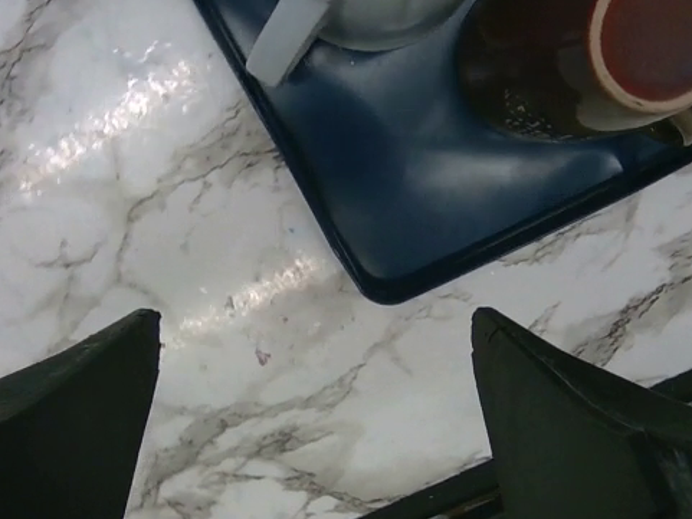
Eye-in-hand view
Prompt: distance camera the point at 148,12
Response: 21.8 cm

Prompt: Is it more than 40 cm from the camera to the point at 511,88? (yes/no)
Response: no

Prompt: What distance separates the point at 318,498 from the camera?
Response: 29.8 cm

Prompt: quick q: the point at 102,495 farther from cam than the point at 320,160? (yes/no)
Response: no

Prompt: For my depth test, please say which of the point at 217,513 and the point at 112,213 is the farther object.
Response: the point at 217,513

